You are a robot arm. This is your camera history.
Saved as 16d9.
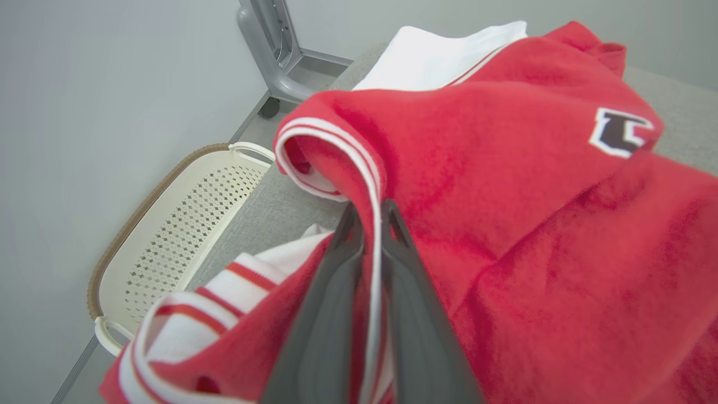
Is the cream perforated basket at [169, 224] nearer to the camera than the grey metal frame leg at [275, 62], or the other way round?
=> the cream perforated basket
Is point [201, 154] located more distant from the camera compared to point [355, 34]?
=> no
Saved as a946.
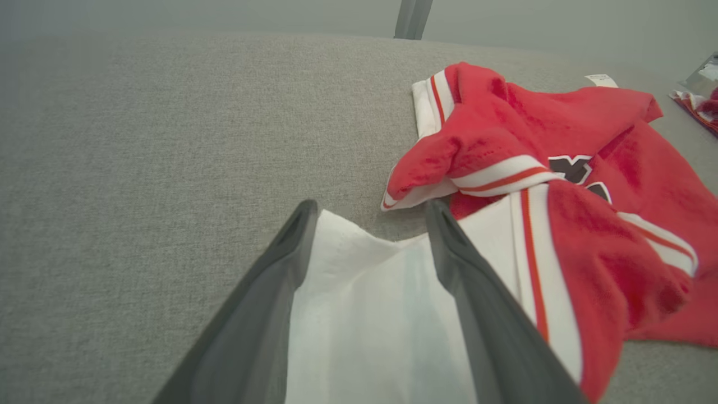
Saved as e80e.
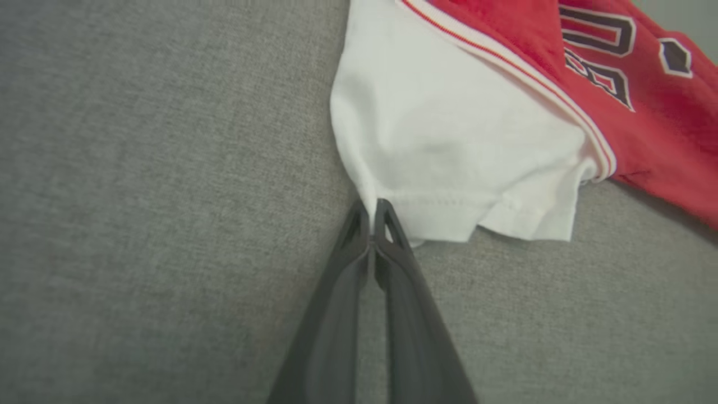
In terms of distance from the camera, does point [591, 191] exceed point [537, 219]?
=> yes
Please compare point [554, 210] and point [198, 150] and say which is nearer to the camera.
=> point [198, 150]
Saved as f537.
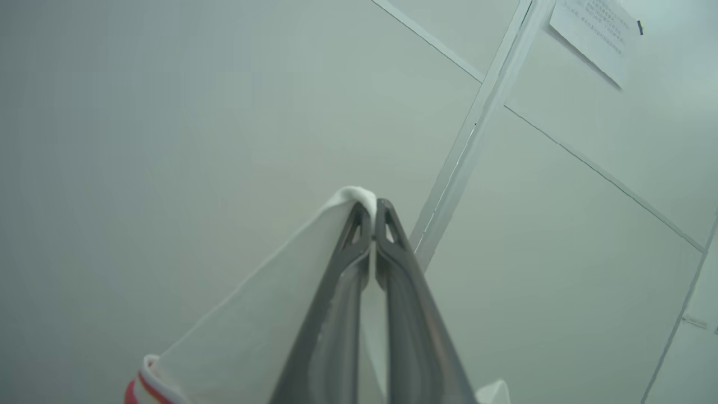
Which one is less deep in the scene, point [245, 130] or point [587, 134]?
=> point [245, 130]
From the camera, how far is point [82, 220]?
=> 44.0cm
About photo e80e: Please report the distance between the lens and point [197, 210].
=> 8.2cm
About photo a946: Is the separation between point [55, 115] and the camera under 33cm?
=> yes
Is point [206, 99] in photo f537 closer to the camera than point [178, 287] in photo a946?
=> no
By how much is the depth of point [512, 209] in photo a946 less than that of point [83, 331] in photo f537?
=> 32.4cm
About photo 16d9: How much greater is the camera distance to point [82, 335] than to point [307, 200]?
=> 21.9cm
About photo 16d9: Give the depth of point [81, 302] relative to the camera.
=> 37.1cm
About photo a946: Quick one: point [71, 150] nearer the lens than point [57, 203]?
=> no
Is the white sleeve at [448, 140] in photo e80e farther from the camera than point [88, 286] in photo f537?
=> no
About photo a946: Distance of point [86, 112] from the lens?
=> 19.7cm
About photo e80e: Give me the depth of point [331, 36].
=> 11.7cm
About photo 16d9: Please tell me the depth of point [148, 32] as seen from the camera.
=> 34.7cm
